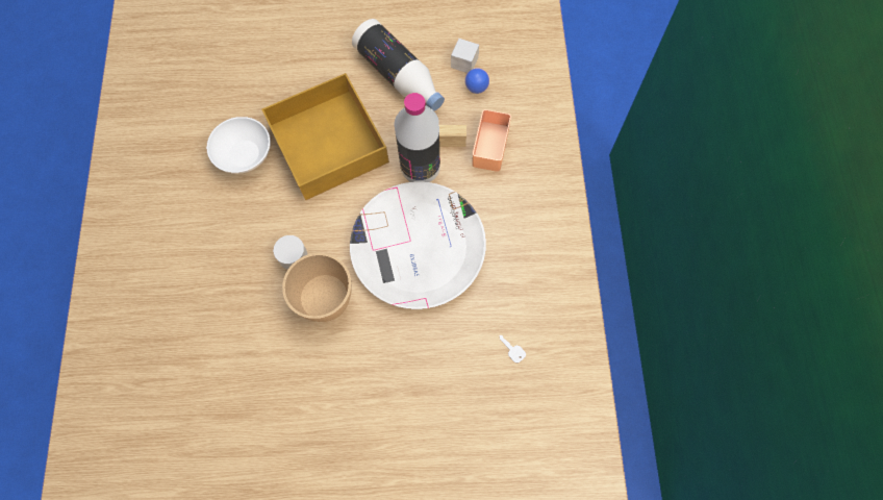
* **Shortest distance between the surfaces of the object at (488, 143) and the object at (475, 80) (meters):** 0.05
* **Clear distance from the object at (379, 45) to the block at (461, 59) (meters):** 0.05
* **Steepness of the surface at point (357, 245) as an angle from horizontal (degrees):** 29
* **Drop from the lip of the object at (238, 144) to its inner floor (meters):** 0.03
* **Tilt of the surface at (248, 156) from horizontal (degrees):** 0
